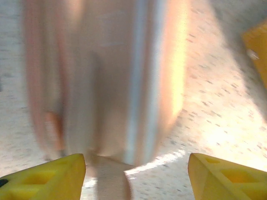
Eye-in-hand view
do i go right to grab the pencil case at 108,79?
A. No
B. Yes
A
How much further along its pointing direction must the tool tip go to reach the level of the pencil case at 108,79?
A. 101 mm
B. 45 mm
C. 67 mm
C
